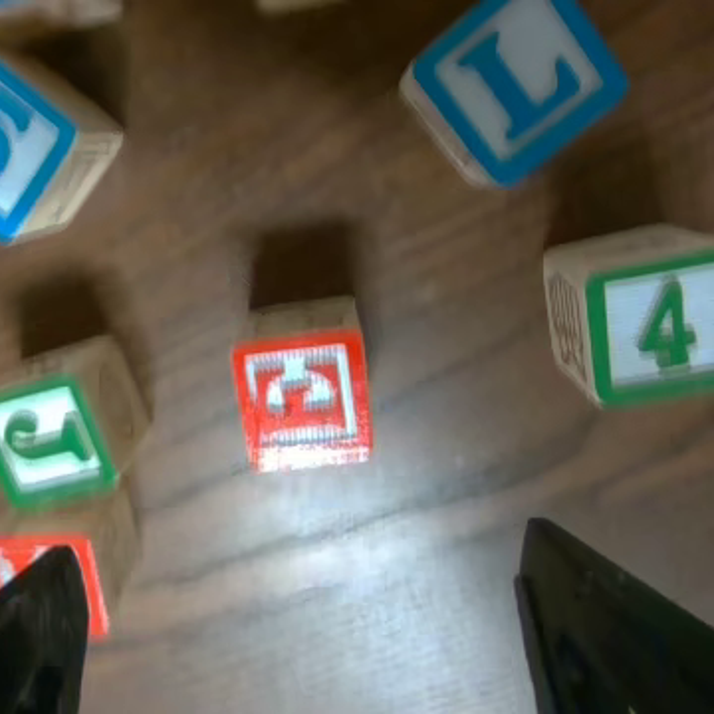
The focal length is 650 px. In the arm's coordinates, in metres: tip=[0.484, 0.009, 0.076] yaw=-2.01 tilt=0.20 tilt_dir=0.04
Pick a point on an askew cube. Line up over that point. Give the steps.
Askew cube: at (300, 375)
Going straight down, the gripper lands at: (305, 448)
Offset right in the picture ~ -0.001 m
Offset up in the picture ~ 0.017 m
Picture right, in the arm's axes = (cos(yaw), sin(yaw)) = (cos(-2.01), sin(-2.01)) = (-0.425, -0.905)
Picture up, in the arm's axes = (-sin(yaw), cos(yaw)) = (0.905, -0.425)
Move = offset right * picture right + offset up * picture up = -0.001 * (-0.425, -0.905) + 0.017 * (0.905, -0.425) = (0.016, -0.006) m
Goal = tip + move = (0.484, 0.009) + (0.016, -0.006) = (0.500, 0.003) m
Distance to move = sqrt(0.016**2 + (-0.006)**2) = 0.017 m
Lined up before moving (within 0.02 m)? 0.017 < 0.02, so yes
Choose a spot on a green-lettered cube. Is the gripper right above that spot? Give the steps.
Green-lettered cube: at (62, 419)
Going straight down, the gripper lands at: (305, 448)
Offset right in the picture ~ -0.057 m
Offset up in the picture ~ 0.004 m
Picture right, in the arm's axes = (cos(yaw), sin(yaw)) = (cos(-2.01), sin(-2.01)) = (-0.425, -0.905)
Picture up, in the arm's axes = (-sin(yaw), cos(yaw)) = (0.905, -0.425)
Move = offset right * picture right + offset up * picture up = -0.057 * (-0.425, -0.905) + 0.004 * (0.905, -0.425) = (0.028, 0.050) m
Goal = tip + move = (0.484, 0.009) + (0.028, 0.050) = (0.512, 0.059) m
Distance to move = sqrt(0.028**2 + 0.050**2) = 0.057 m
Lined up (within 0.02 m)? 0.057 >= 0.02, so no
